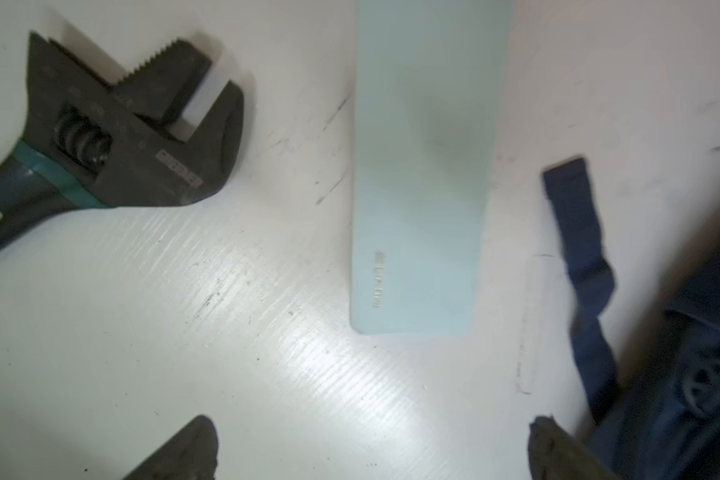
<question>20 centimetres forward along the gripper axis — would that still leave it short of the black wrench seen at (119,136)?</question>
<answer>No</answer>
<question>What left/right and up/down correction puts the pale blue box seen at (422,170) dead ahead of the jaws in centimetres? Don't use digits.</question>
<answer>Three centimetres right and five centimetres up</answer>
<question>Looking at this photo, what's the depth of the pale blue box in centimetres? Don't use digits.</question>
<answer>Fifteen centimetres</answer>
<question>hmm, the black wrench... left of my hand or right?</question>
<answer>Left</answer>
